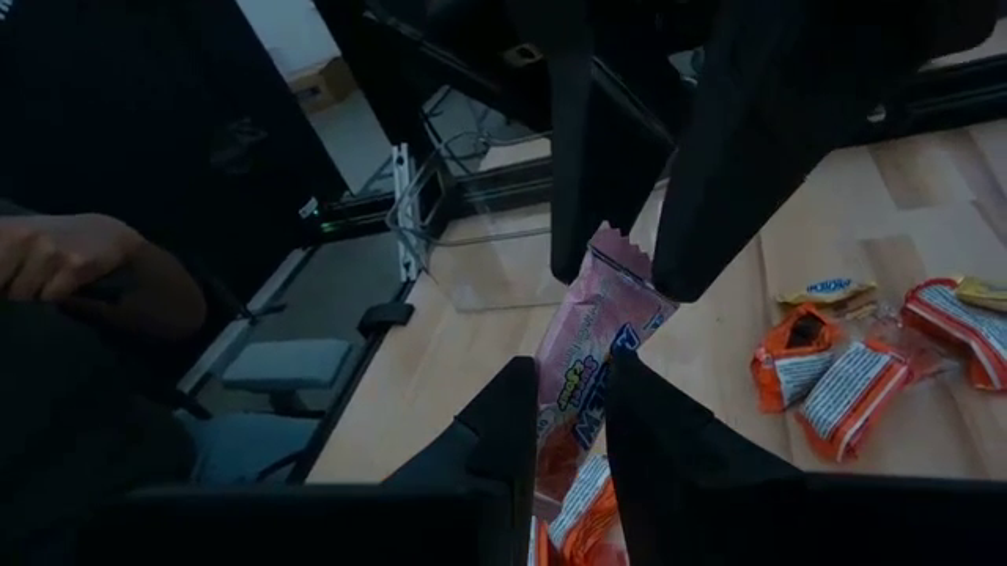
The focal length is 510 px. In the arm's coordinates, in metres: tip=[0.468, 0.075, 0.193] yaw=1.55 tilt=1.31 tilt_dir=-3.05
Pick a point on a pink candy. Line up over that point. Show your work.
Pink candy: pixel (590, 354)
Spot straight below the gripper: (556, 372)
Gap right in the picture ≈ 0.008 m
Gap up in the picture ≈ 0.003 m
Picture right, in the arm's axes = (cos(yaw), sin(yaw)) = (cos(1.55), sin(1.55)) = (0.021, 1.000)
Picture up, in the arm's axes = (-sin(yaw), cos(yaw)) = (-1.000, 0.021)
Move = gap right · picture right + gap up · picture up = 0.008 · (0.021, 1.000) + 0.003 · (-1.000, 0.021) = (-0.003, 0.008) m
Target = tip + move = (0.468, 0.075) + (-0.003, 0.008) = (0.465, 0.083) m
Distance to move = √((-0.003)² + 0.008²) = 0.009 m
Lined up before the move (within 0.02 m)? 0.009 < 0.02, so yes
